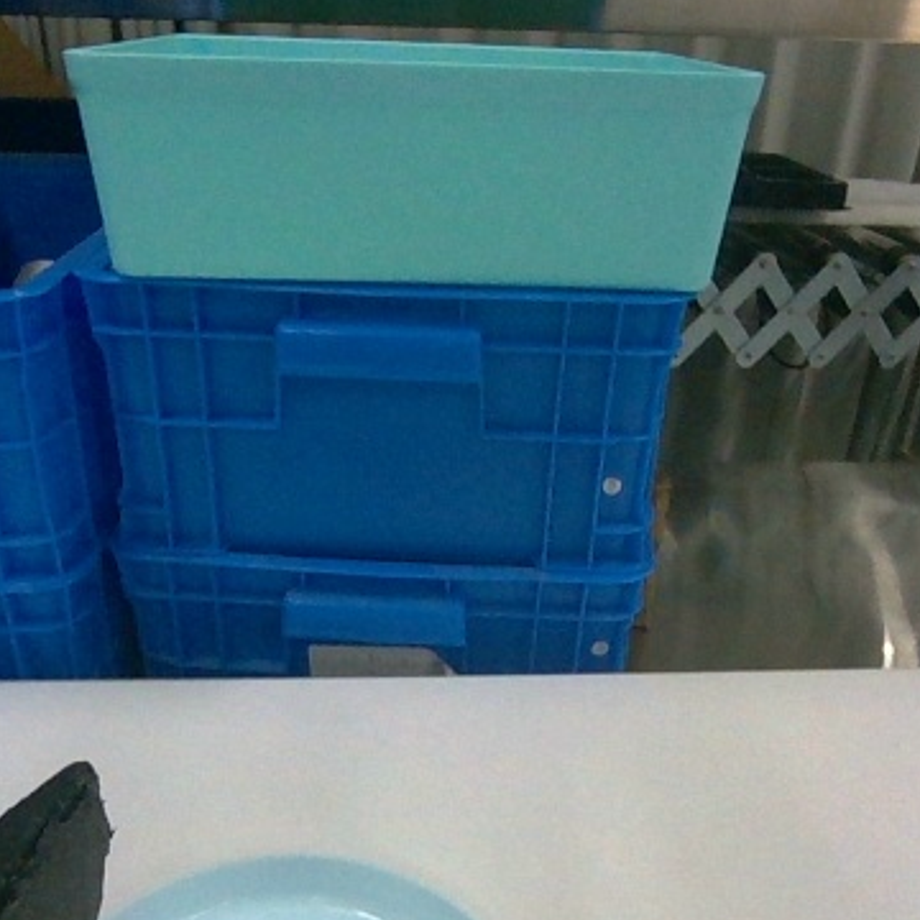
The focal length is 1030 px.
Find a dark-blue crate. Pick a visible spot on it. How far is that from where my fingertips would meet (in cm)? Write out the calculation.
Where the fingertips would meet: pixel (526, 809), depth: about 10.1 cm
Dark-blue crate: pixel (359, 422), depth: about 54.8 cm
Ahead = object depth - fingertip depth = 54.8 - 10.1 = 44.7 cm
Right of the fingertips: about -4.9 cm
Down from the fingertips: about -10.5 cm
Total distance = sqrt(ahead^2 + right^2 + down^2) = sqrt(44.7^2 + (-4.9)^2 + (-10.5)^2) = 46.2 cm
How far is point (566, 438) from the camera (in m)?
0.549
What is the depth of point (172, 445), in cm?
55.7
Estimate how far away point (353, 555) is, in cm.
59.1
